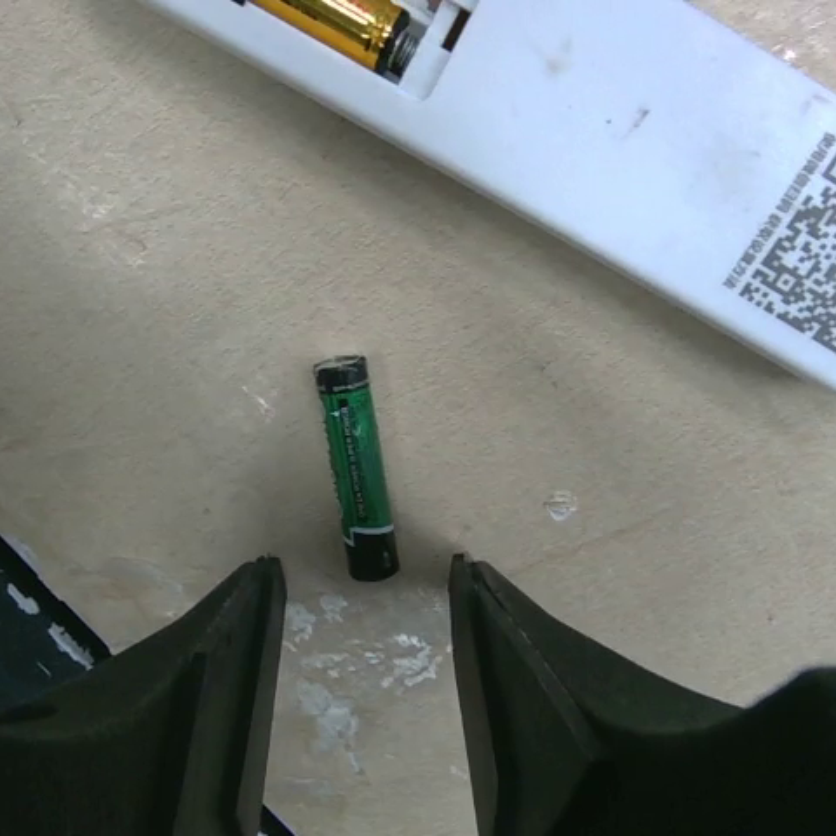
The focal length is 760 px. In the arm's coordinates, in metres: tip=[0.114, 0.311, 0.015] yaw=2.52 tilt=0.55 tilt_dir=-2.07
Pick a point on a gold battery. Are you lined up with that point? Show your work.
Gold battery: pixel (364, 42)
Spot straight below the gripper: (366, 562)
Error right in the picture: about 0.001 m
Error up in the picture: about 0.090 m
Picture right, in the arm's axes = (cos(yaw), sin(yaw)) = (cos(2.52), sin(2.52)) = (-0.813, 0.582)
Picture up, in the arm's axes = (-sin(yaw), cos(yaw)) = (-0.582, -0.813)
Move = error right * picture right + error up * picture up = 0.001 * (-0.813, 0.582) + 0.090 * (-0.582, -0.813) = (-0.053, -0.073) m
Target = tip + move = (0.114, 0.311) + (-0.053, -0.073) = (0.061, 0.238) m
Length of the move = sqrt((-0.053)^2 + (-0.073)^2) = 0.090 m
Lined up (within 0.02 m)? 0.090 >= 0.02, so no
